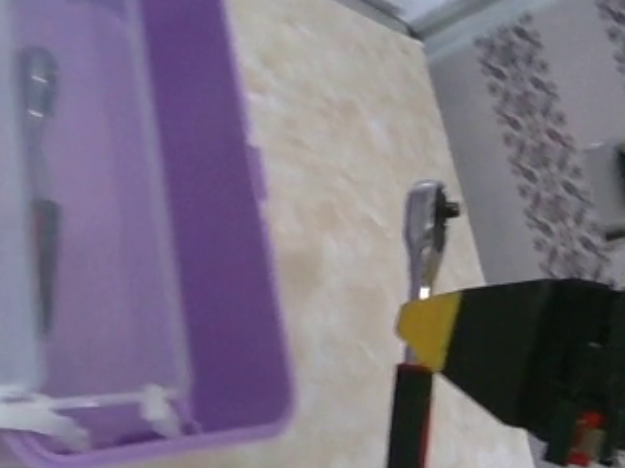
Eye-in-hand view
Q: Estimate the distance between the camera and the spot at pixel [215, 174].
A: 16.7 inches.
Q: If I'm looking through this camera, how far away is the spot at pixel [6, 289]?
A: 7.9 inches.
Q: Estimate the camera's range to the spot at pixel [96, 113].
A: 16.3 inches.
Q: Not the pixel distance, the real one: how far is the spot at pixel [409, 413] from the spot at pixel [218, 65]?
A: 8.7 inches.
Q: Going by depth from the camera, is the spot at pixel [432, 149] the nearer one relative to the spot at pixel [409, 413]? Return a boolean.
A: False
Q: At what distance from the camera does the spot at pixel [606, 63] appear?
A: 29.9 inches.
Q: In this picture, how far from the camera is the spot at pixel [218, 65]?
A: 16.6 inches.
